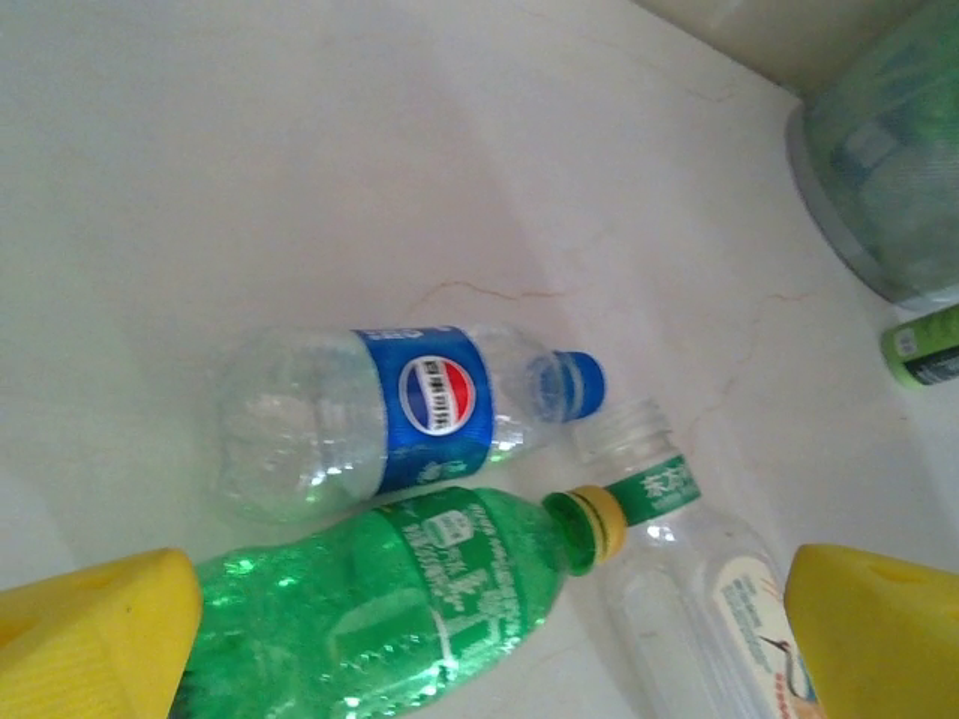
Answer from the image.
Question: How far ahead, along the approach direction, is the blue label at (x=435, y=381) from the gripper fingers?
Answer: approximately 10.1 centimeters

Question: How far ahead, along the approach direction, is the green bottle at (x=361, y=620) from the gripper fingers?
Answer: approximately 4.1 centimeters

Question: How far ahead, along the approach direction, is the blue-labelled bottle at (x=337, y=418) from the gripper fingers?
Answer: approximately 7.9 centimeters

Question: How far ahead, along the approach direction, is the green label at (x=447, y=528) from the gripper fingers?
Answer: approximately 6.9 centimeters

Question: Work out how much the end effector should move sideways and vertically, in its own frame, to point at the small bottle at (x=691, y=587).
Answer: 7.7 centimeters to the right, then 10.1 centimeters down

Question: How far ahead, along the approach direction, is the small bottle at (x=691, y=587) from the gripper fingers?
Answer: approximately 9.2 centimeters

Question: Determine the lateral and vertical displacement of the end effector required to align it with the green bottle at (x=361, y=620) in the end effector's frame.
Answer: 3.3 centimeters to the left, then 5.9 centimeters down

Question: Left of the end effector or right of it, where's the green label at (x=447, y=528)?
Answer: left

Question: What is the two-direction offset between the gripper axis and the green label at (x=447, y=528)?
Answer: 1.2 centimeters to the left, then 5.2 centimeters down

